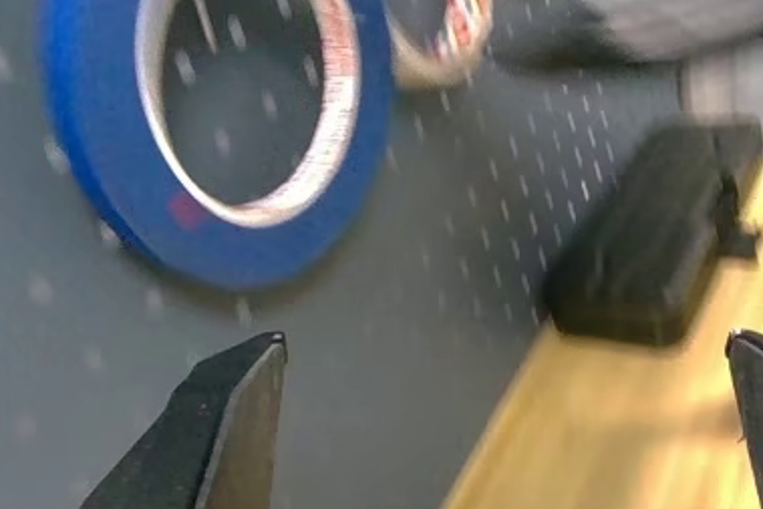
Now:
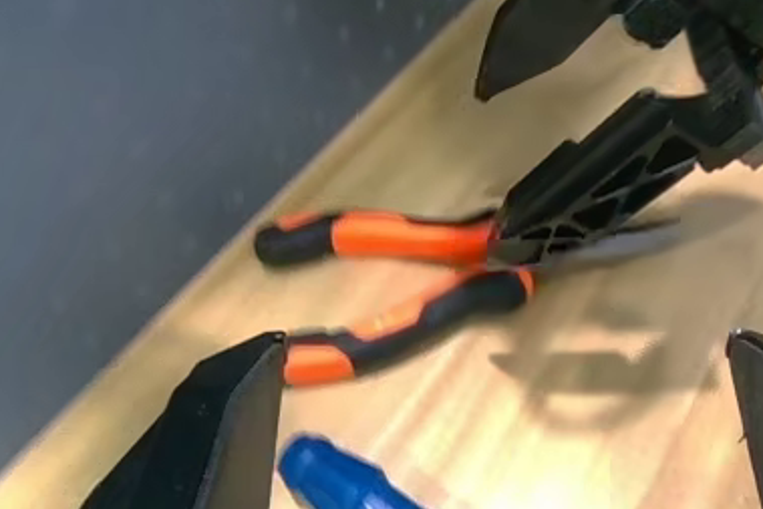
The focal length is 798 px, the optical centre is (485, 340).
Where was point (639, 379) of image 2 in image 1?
out of view
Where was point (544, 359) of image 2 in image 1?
out of view
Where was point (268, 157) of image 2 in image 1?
out of view
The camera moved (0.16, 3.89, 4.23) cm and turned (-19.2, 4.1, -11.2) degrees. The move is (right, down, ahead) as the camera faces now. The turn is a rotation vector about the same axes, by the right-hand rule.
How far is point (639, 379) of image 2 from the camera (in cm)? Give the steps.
Same point in image 1: out of view, so can't triangulate
Depth ≈ 30.1 cm
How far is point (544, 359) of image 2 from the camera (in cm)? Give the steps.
Same point in image 1: out of view, so can't triangulate
Depth ≈ 30.6 cm
